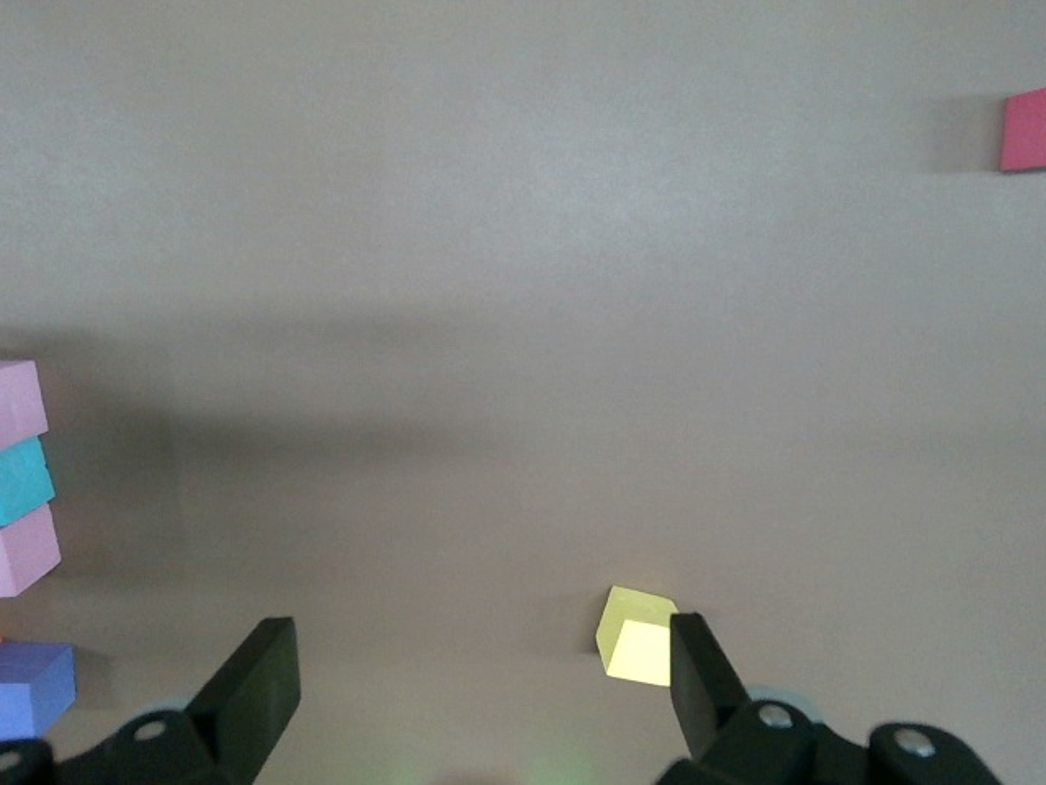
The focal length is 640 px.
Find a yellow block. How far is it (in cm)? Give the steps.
Position in the image: (636, 633)
Opposite edges: (628, 679), (644, 592)
Apparent size = sqrt((644 - 628)^2 + (679 - 592)^2) = 88 px
True size: about 8.0 cm
Depth = focal length * true size / apparent size = 640 * 8.0 / 88 = 58.2 cm
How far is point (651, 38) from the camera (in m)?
0.501
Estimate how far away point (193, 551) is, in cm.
58.1
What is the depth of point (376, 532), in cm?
58.7
